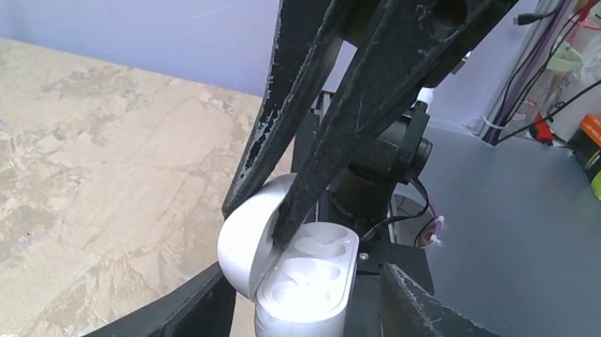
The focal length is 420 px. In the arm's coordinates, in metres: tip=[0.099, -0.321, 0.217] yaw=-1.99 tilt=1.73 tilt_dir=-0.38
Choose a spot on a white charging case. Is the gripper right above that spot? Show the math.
White charging case: at (299, 284)
Spot straight below the gripper: (306, 274)
Error right in the image ≈ -0.006 m
Error up in the image ≈ -0.024 m
Image right, in the arm's axes = (cos(yaw), sin(yaw)) = (cos(-1.99), sin(-1.99)) = (-0.407, -0.913)
Image up, in the arm's axes = (-sin(yaw), cos(yaw)) = (0.913, -0.407)
Move = error right · image right + error up · image up = -0.006 · (-0.407, -0.913) + (-0.024) · (0.913, -0.407) = (-0.019, 0.015) m
New position = tip + move = (0.099, -0.321) + (-0.019, 0.015) = (0.080, -0.306) m
Length of the move = √((-0.019)² + 0.015²) = 0.024 m
Lined up (within 0.02 m)? 0.024 ≥ 0.02, so no
